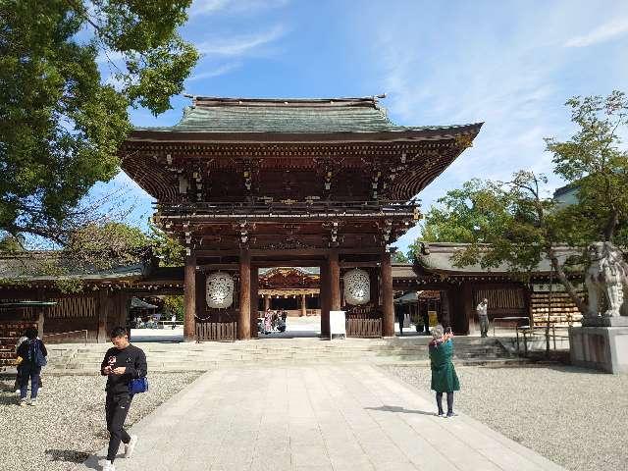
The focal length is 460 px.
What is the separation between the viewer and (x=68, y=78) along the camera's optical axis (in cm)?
959

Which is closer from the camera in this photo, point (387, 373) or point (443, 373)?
point (443, 373)

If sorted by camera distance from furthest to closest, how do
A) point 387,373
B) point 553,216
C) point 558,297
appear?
point 558,297
point 553,216
point 387,373

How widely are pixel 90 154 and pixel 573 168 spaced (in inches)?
575

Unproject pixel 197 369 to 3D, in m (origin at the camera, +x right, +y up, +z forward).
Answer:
(-3.72, -4.28, 14.62)

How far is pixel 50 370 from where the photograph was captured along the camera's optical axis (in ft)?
47.1

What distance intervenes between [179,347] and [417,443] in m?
11.9

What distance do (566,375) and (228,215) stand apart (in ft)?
40.9

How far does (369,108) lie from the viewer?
81.0ft

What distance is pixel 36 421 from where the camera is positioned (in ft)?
26.8

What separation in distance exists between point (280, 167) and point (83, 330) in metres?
12.2

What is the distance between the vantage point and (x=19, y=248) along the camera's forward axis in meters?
13.0

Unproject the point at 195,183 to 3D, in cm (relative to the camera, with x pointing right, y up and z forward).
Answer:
(-505, 224, 1950)

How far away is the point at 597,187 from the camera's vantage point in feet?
48.6

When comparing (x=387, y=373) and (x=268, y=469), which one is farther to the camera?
(x=387, y=373)

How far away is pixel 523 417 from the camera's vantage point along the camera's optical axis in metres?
7.95

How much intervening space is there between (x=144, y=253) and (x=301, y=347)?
383 inches

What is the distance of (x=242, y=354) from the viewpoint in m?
15.7

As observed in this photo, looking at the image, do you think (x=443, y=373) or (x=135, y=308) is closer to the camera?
(x=443, y=373)

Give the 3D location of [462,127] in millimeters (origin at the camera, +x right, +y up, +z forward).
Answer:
(5790, 4223, 17797)

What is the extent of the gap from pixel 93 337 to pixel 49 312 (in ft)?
8.26

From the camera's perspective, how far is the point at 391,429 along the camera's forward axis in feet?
22.9

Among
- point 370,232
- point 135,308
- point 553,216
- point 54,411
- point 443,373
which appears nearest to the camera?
point 443,373
